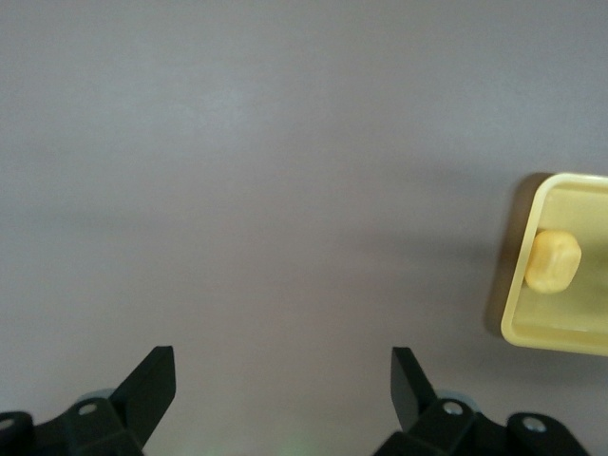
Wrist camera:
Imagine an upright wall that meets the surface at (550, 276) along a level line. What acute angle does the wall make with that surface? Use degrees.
around 62 degrees
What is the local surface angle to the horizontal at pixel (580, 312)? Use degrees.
around 0 degrees
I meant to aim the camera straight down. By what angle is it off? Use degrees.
around 14 degrees
